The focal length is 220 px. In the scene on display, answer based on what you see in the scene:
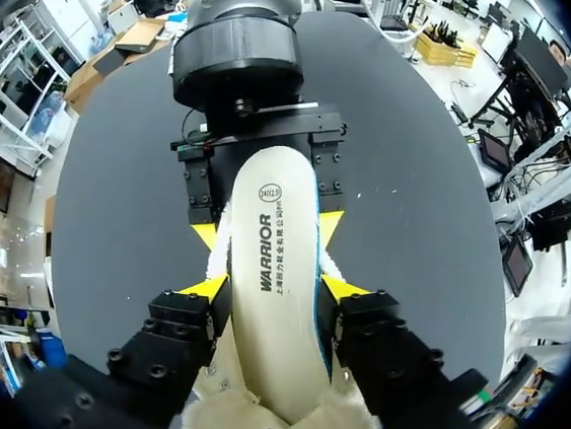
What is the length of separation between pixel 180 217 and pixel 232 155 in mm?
85

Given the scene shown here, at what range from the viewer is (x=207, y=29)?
5.9cm

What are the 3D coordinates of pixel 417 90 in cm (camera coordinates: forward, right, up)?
(23.0, 19.6, 17.5)

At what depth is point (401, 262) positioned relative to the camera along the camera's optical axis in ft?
0.583

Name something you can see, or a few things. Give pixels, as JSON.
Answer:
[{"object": "cream insole", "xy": [275, 257]}]

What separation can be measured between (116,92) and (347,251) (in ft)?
1.621

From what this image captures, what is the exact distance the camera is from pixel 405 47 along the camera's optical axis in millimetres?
1069

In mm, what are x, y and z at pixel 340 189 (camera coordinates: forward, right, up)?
(155, 41, 19)

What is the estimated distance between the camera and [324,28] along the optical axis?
0.278 m

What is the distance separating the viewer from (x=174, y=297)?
0.233 feet

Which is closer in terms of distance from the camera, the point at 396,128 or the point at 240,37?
the point at 240,37

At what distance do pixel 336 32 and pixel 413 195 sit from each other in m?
0.315

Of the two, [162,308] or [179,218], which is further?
[179,218]

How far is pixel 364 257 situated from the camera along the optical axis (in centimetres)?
18.2

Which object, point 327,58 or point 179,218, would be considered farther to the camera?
point 327,58

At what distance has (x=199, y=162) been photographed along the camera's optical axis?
151 mm

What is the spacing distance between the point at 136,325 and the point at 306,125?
26.0 centimetres

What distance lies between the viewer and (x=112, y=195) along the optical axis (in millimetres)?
214
